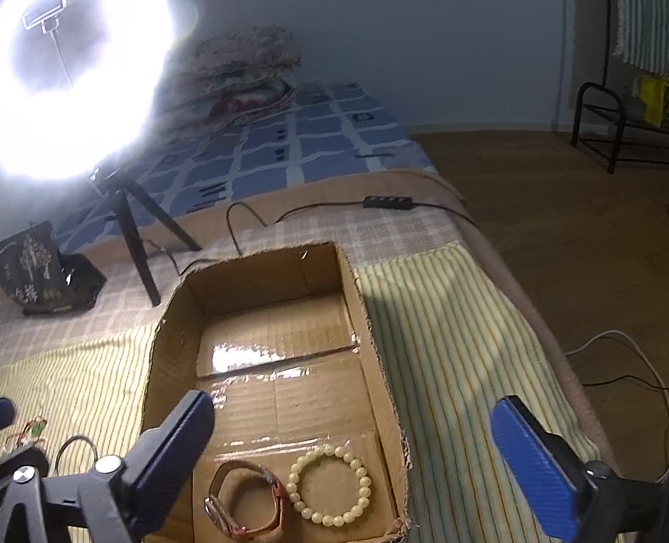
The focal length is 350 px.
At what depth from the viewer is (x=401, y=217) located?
46.3cm

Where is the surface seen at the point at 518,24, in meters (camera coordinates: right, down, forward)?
(0.912, -1.286, 1.237)

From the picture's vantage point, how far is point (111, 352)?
1.143 feet

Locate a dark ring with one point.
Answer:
(77, 451)

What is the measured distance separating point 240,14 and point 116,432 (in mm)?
1592

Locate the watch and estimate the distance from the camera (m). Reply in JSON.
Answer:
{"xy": [247, 504], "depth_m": 0.206}

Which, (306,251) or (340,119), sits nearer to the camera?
(306,251)

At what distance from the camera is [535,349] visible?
26.8cm

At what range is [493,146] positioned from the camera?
146.3 cm

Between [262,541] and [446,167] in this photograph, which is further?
[446,167]

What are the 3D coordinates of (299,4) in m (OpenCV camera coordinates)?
(-0.167, -1.184, 1.184)

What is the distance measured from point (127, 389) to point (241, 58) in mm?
968

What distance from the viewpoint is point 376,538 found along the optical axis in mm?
177

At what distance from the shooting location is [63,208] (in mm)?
819

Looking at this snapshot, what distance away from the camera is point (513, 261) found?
0.870 m

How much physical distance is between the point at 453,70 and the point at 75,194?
1706 millimetres

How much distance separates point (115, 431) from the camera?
0.881ft

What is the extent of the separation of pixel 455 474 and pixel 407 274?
212 millimetres

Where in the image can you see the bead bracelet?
(331, 485)

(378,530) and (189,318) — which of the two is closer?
(378,530)
